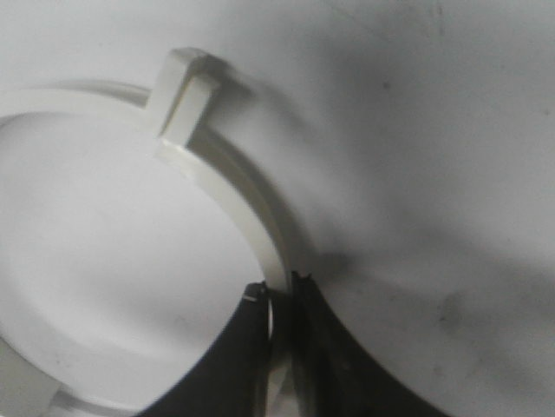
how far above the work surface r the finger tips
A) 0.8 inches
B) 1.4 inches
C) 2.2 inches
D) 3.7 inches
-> A
